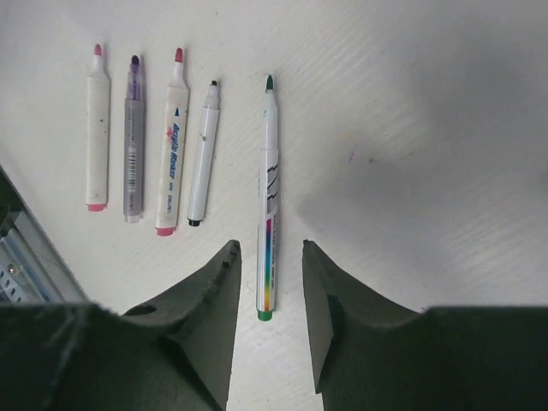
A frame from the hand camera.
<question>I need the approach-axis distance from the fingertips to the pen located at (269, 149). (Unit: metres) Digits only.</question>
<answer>0.052</answer>
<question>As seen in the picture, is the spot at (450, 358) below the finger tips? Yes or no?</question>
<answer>yes</answer>
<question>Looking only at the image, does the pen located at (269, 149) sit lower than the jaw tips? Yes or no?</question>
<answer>no</answer>
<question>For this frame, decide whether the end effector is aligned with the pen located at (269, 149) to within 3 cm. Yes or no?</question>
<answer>yes</answer>
